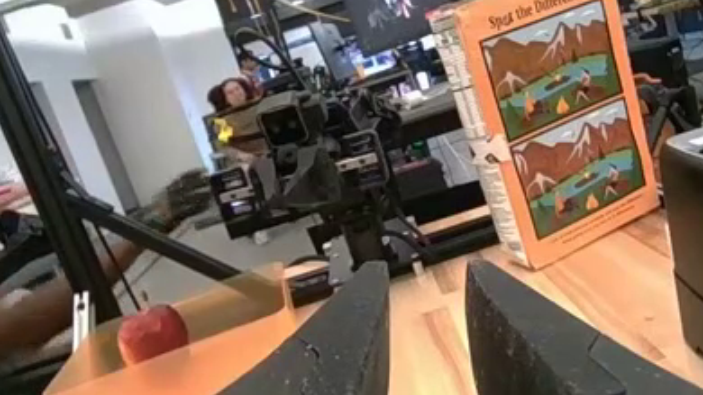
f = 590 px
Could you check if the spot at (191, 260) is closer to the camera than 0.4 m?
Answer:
nope
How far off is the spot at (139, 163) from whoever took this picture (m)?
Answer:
About 5.613 m from the camera.
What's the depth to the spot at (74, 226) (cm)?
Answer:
That's 75.4 cm.
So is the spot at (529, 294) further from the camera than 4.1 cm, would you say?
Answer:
yep
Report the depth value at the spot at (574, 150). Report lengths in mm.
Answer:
Depth: 656 mm.
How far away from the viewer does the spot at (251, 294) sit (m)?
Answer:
0.761 m, roughly.
